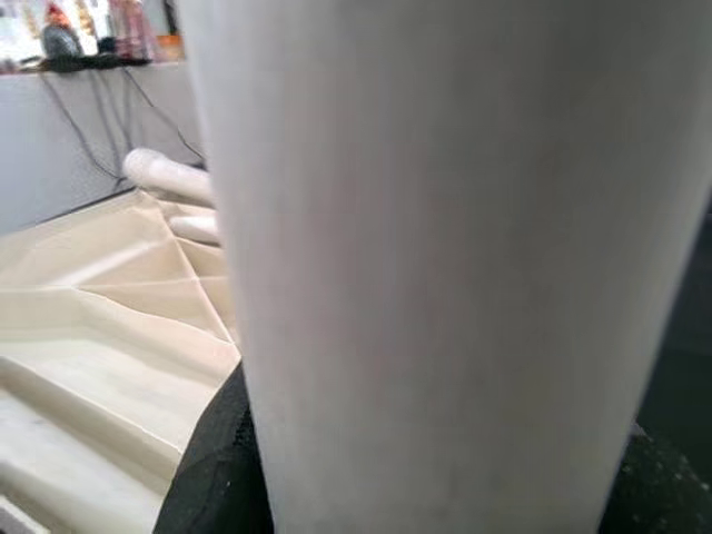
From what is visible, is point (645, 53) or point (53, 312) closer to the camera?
point (645, 53)

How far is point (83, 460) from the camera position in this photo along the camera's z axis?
17.4cm

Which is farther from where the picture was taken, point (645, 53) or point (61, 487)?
point (61, 487)

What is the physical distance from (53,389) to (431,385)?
22.2cm

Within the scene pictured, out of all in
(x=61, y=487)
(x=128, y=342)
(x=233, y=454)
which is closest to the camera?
(x=233, y=454)

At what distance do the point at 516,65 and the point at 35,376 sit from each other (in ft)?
0.840

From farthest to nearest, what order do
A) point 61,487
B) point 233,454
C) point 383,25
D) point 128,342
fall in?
point 128,342, point 61,487, point 233,454, point 383,25

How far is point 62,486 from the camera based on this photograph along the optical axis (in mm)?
161

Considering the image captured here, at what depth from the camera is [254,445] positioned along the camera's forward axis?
62 millimetres

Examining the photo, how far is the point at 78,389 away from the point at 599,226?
0.237 meters

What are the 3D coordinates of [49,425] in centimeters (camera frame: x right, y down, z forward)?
(-12.5, 6.6, 18.9)

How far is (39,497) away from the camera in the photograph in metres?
0.160

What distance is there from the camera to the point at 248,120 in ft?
0.154

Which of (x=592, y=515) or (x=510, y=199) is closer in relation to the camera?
(x=510, y=199)

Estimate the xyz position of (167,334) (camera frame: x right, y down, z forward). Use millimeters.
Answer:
(-105, 39, 257)

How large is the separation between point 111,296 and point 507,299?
0.991 feet

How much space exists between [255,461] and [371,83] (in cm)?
5.0

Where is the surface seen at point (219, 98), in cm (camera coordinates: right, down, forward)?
(-1.4, -1.8, 4.8)

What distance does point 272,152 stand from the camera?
0.154 feet

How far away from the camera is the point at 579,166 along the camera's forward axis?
4.1 cm

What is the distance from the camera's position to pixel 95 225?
1.395 ft

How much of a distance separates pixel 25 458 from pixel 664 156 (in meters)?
0.216

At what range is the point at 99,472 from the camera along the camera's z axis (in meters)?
0.169
